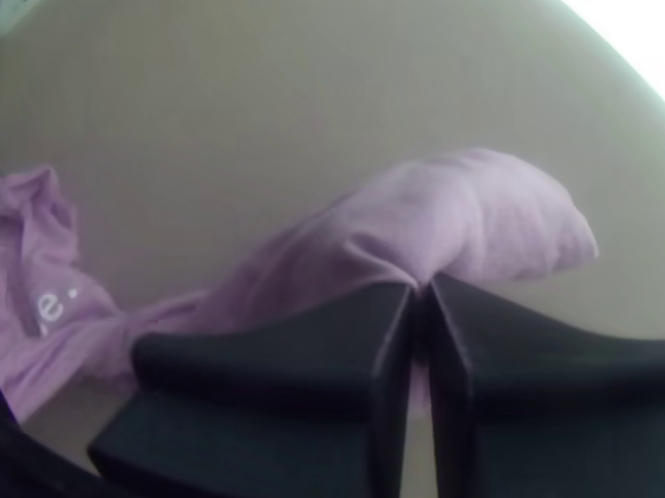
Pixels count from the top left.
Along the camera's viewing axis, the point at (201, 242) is 281mm out.
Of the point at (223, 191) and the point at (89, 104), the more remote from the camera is the point at (89, 104).
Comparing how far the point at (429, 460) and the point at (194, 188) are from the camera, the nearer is the point at (429, 460).
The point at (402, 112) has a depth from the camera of 268mm.
